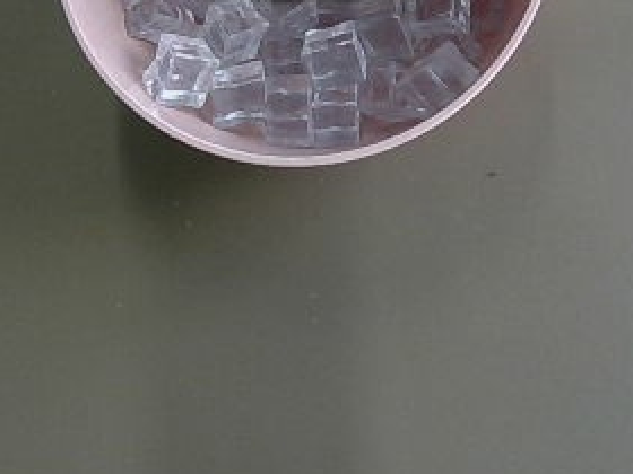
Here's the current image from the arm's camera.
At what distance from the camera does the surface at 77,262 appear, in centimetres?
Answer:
~49.6 centimetres
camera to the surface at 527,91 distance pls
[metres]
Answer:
~0.473 metres
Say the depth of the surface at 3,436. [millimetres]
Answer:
~494 millimetres
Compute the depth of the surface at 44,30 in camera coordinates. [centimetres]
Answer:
~50.8 centimetres
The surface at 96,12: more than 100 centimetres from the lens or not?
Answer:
nope
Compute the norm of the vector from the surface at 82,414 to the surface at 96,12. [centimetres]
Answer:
~18.6 centimetres
